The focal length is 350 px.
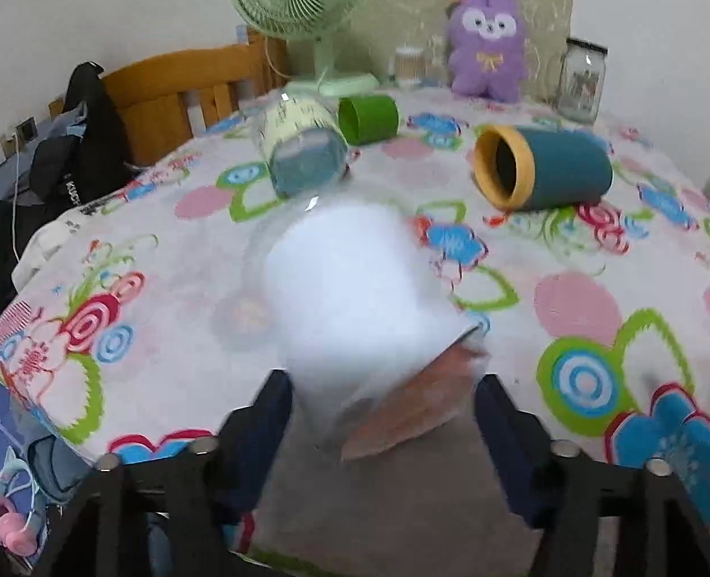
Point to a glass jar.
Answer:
(582, 79)

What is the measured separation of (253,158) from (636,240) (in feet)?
1.196

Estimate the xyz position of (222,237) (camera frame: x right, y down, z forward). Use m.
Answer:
(-0.094, -0.035, 0.235)

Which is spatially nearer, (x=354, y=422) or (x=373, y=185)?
(x=354, y=422)

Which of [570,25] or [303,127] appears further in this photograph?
[570,25]

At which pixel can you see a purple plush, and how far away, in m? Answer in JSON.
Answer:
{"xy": [485, 45], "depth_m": 0.439}

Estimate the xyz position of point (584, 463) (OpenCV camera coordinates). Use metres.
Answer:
(0.052, 0.041, 0.061)

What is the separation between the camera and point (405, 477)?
116mm

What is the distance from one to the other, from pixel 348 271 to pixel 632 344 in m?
0.162

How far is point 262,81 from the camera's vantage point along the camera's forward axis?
625mm

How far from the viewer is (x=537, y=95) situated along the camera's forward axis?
0.541 m

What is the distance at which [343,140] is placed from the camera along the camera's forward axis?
0.243 m

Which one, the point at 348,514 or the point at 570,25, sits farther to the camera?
the point at 570,25

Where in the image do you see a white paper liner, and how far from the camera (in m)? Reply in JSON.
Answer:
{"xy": [361, 309], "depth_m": 0.093}

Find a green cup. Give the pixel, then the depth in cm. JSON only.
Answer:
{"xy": [368, 118], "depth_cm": 31.3}

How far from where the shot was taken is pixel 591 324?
0.158 meters

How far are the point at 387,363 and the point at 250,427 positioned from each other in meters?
0.039

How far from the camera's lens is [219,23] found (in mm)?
577

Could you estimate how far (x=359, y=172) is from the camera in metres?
0.292

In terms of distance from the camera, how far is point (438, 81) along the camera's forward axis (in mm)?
586

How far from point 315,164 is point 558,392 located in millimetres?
216
